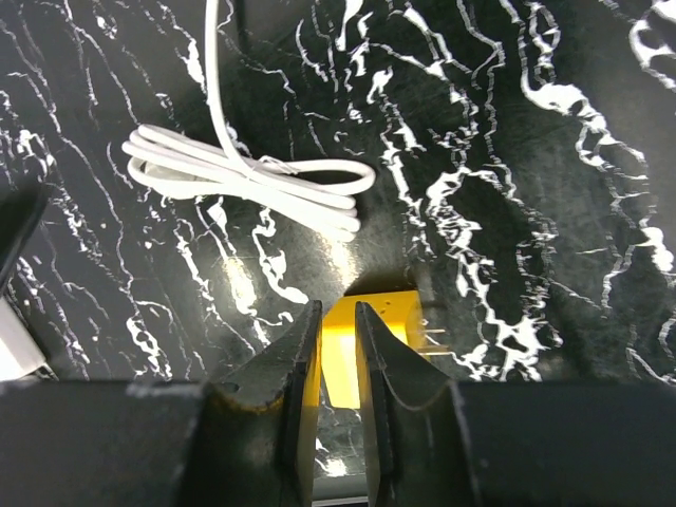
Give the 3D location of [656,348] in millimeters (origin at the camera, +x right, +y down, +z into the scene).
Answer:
(198, 57, 257)

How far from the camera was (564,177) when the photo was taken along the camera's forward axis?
0.24 meters

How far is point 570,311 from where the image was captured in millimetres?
266

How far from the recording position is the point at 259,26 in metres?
0.27

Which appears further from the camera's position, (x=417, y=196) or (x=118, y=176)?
(x=118, y=176)

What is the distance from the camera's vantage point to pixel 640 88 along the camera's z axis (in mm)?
220

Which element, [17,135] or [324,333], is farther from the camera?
[17,135]

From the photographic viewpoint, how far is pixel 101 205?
0.36 m

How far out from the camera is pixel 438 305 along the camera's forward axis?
0.961 ft

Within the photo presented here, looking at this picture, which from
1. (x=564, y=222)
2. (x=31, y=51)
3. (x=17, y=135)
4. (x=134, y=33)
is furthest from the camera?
(x=17, y=135)

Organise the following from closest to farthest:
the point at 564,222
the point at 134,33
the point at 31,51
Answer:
the point at 564,222, the point at 134,33, the point at 31,51

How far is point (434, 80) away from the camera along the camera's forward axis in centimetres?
25.0

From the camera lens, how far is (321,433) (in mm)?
362

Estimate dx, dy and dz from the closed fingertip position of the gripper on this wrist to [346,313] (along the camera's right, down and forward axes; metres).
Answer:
(0.005, 0.017, 0.127)

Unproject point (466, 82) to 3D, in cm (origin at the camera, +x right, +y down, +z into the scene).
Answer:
(7.4, -10.4, 24.5)

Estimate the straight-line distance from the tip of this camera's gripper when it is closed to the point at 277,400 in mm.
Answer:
76

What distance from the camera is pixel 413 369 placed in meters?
0.09

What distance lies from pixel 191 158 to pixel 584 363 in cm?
29.7

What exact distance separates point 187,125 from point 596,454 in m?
0.33

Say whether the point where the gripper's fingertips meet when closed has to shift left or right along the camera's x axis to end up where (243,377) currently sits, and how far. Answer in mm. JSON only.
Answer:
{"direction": "left", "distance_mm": 18}

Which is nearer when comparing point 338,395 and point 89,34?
point 338,395

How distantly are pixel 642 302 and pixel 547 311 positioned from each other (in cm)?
5.4

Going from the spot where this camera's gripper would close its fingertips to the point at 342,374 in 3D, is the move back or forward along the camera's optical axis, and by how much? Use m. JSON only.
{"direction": "forward", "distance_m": 0.115}

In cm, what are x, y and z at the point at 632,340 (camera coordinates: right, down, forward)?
(18.4, 5.2, 26.0)

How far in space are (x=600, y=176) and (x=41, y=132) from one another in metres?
0.43

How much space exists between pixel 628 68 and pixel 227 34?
245 mm

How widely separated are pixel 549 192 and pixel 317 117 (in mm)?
156
